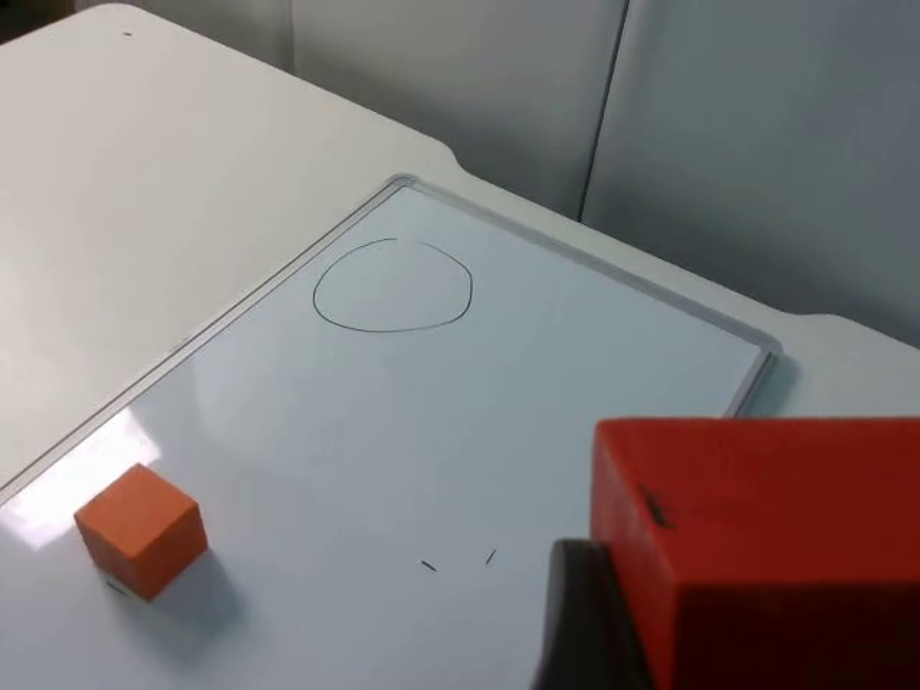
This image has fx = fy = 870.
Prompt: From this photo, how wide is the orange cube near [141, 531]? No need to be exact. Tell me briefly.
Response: Approximately 7 centimeters.

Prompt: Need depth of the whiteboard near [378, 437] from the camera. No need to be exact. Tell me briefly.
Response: The camera is 63 centimeters from the whiteboard near [378, 437].

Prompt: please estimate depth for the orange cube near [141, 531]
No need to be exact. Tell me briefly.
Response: It's about 50 centimeters away.

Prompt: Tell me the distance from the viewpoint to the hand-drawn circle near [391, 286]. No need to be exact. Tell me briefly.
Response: Around 74 centimeters.

